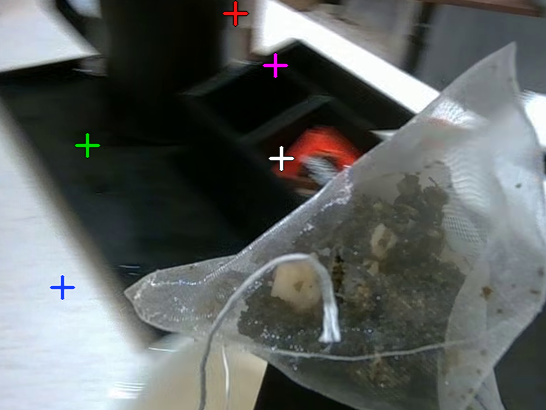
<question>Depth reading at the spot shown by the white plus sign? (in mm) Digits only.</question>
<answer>386</answer>
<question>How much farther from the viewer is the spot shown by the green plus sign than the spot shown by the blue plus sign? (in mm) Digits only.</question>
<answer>125</answer>
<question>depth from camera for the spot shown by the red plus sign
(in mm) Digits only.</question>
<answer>430</answer>
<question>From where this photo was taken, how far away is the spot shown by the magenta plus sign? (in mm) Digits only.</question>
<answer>416</answer>
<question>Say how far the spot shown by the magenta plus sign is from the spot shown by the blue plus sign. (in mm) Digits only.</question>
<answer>251</answer>
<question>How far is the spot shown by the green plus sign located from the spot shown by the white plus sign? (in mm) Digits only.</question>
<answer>205</answer>
